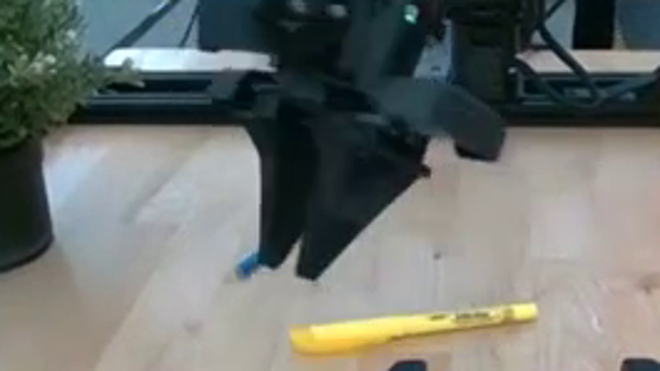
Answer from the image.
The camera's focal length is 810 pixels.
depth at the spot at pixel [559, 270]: 0.48 meters
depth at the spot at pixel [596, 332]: 0.42 meters
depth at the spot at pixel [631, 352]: 0.41 meters
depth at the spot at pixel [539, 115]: 0.65 meters
